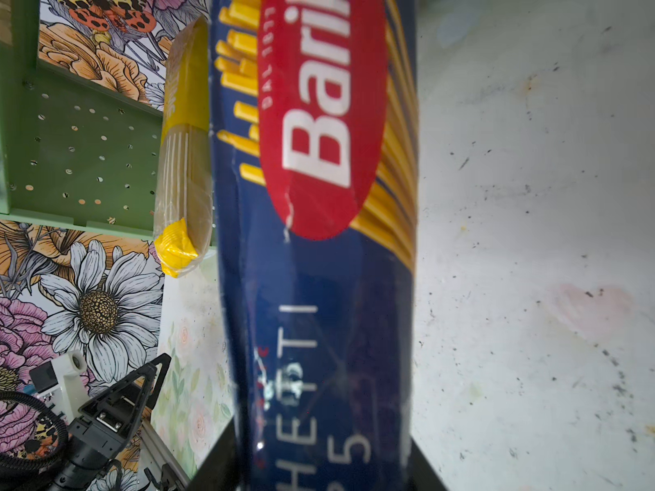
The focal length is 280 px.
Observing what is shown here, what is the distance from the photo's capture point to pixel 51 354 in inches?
23.52

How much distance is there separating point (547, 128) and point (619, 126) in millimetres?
34

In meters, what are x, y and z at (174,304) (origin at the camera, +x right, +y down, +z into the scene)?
(-0.375, 0.135, 0.649)

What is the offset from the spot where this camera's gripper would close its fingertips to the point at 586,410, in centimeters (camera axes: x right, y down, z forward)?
(15.6, 3.5, 7.2)

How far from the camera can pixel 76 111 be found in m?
0.351

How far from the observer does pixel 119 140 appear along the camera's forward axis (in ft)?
1.240

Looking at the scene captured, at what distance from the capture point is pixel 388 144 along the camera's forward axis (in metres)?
0.068

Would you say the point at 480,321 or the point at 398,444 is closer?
the point at 398,444

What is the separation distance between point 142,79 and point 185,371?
1.910 ft

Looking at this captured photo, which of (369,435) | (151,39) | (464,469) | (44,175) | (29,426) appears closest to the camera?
(369,435)

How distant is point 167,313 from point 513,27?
780 mm

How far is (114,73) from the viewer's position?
561 mm

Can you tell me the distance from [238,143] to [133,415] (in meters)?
0.393

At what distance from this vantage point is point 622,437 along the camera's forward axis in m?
0.153

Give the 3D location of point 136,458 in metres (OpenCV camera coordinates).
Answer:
(-0.511, 0.531, 0.685)

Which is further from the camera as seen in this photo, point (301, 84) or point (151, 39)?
point (151, 39)

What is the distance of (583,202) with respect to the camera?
180mm

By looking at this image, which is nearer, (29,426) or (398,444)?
(398,444)

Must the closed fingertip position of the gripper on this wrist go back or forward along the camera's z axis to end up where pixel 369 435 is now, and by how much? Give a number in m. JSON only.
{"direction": "back", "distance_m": 0.032}

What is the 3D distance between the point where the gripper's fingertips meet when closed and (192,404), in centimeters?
55.2

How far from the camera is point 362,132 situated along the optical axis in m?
0.066

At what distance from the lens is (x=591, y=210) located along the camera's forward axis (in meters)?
0.177

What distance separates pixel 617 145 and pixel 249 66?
0.217 metres

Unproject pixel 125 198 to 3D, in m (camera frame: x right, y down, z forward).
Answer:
(-0.271, -0.058, 0.359)

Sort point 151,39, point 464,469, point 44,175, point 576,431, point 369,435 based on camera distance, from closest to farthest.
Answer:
point 369,435, point 576,431, point 464,469, point 44,175, point 151,39

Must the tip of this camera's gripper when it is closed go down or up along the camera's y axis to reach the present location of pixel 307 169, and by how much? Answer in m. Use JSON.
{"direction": "up", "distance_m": 0.071}

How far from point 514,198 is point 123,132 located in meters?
0.475
